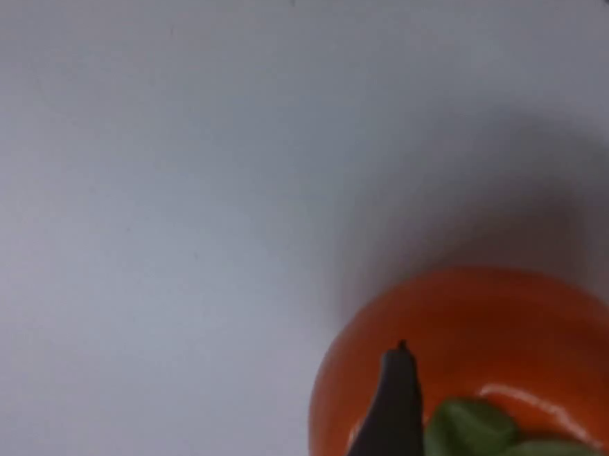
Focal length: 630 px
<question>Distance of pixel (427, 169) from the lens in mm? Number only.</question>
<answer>173</answer>
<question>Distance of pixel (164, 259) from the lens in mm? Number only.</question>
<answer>189</answer>
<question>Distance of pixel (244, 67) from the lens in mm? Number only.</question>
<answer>167</answer>
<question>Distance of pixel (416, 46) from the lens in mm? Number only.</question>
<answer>161</answer>
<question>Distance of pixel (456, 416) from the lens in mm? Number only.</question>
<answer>132</answer>
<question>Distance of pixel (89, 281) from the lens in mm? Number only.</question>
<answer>194</answer>
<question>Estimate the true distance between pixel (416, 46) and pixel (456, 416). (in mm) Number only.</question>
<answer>91</answer>
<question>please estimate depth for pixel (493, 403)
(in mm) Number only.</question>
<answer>132</answer>
